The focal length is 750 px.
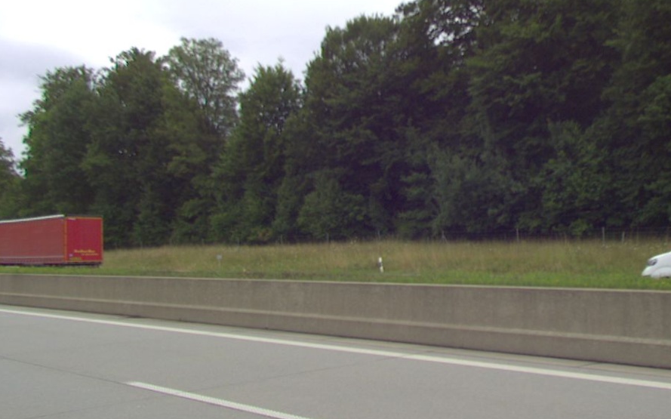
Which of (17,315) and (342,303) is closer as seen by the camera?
(342,303)

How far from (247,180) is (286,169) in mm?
7856

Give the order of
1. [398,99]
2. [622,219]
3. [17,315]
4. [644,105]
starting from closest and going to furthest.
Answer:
[17,315], [644,105], [622,219], [398,99]

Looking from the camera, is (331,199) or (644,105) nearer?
(644,105)

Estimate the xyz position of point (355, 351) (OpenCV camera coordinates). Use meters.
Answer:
(0.31, 2.10, 11.44)

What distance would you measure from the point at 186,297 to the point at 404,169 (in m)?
46.9

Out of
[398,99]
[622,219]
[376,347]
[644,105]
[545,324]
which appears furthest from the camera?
[398,99]

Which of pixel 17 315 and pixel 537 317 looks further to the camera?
pixel 17 315

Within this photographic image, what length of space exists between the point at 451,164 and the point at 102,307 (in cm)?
3696

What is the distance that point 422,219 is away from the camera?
184 feet

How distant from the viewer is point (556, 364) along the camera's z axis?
31.4ft

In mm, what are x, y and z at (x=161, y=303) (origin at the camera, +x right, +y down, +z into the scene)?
(-4113, 2203, 18375)

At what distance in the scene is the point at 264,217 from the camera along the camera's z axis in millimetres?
73367

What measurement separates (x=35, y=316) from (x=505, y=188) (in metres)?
33.5

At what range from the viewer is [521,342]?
10705mm

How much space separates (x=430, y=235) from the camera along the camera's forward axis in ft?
183

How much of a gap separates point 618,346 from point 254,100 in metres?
66.2

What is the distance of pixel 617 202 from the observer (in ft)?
144

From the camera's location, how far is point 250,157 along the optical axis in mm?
73721

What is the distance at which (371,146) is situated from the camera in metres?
61.6

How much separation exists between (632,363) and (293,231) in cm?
5817

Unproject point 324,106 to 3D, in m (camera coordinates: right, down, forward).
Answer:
(-0.85, -8.54, 65.17)

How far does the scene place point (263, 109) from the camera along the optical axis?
73352 mm
